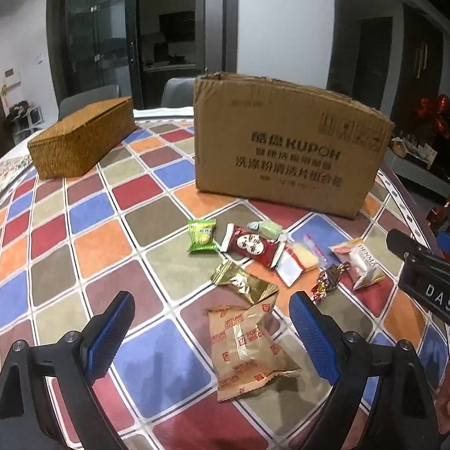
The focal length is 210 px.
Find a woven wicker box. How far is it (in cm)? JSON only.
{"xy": [67, 150], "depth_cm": 29.9}
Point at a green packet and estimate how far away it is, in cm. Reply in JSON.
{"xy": [201, 228], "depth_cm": 23.0}
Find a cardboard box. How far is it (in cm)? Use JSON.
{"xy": [276, 141], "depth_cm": 20.9}
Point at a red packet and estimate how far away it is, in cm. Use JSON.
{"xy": [253, 245], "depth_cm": 20.6}
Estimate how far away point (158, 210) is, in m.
0.27
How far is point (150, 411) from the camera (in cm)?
11.7
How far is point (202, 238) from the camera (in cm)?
21.8
